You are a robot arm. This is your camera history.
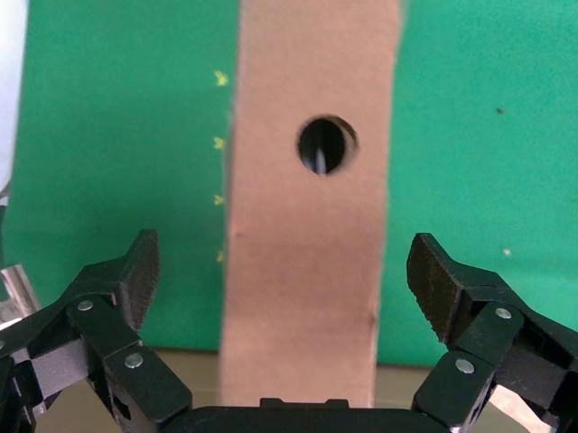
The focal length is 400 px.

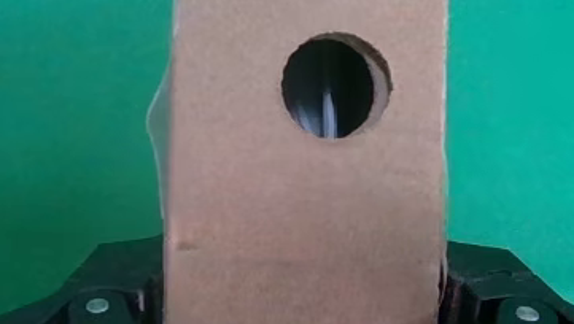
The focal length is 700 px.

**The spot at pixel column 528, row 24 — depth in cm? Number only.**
41.1

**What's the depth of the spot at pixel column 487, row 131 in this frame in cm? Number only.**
40.6

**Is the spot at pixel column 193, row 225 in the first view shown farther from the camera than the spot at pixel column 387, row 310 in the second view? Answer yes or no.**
yes

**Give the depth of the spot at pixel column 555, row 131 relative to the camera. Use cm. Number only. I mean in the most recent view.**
40.9

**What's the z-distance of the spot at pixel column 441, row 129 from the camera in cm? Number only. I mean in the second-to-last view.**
40.8

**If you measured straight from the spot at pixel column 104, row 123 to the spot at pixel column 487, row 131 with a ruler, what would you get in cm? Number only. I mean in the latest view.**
21.6

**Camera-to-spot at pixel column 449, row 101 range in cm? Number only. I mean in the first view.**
40.8

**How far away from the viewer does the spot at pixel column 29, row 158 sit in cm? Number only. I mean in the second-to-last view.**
35.3

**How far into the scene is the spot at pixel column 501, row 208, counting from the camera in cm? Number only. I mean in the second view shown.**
40.5

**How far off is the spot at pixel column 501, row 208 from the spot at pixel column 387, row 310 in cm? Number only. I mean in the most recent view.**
29.5

